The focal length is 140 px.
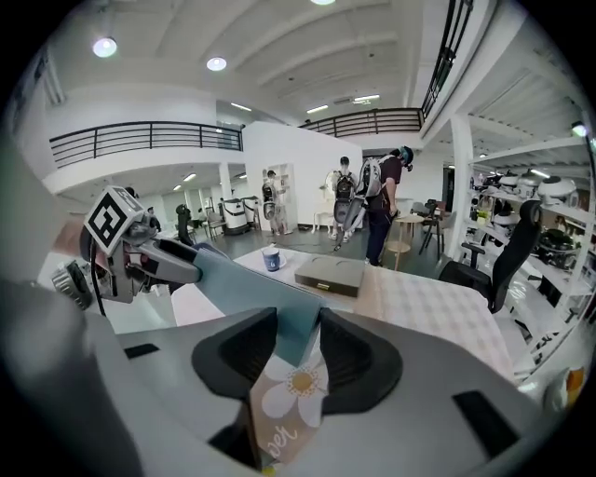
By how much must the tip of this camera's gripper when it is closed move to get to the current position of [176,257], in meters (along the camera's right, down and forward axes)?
(-0.162, -0.029, 0.054)

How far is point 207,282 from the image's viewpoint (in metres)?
0.165

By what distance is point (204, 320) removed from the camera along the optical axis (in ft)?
1.201

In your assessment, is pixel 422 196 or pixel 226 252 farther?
pixel 422 196

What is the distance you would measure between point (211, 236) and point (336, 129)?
550.0 cm

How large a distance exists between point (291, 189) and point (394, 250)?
3044 mm

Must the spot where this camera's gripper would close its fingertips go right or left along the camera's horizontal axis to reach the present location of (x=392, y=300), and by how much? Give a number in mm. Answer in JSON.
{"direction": "right", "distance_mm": 318}

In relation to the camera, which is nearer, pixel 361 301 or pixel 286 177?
pixel 361 301

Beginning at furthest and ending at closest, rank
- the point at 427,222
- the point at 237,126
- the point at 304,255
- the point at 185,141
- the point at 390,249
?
the point at 237,126 > the point at 185,141 > the point at 427,222 > the point at 390,249 > the point at 304,255

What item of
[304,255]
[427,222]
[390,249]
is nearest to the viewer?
[304,255]

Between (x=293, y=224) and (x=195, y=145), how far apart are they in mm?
4016

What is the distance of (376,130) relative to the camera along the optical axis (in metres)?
3.444

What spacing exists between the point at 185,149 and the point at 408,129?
21.612 ft

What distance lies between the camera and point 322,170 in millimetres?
3335

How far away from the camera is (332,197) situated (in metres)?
3.416

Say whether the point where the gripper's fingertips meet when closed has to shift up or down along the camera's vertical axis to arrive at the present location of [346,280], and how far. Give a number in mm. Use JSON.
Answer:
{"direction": "down", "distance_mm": 82}

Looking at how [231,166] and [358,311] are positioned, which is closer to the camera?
[358,311]

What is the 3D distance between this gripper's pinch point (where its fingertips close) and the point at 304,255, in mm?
655

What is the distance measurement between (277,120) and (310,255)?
7989 millimetres

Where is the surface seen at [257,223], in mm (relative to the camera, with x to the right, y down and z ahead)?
(-1293, -551, 4414)

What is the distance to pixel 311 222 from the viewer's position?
13.103 feet

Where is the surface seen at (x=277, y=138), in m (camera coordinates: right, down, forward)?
(-0.603, -2.992, 3.578)

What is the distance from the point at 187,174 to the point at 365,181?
6201mm

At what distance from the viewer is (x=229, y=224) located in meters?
3.935

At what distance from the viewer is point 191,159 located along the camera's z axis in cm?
318.5

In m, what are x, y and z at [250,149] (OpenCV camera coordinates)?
(-1.586, -3.088, 4.172)

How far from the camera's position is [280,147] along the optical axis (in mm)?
3631
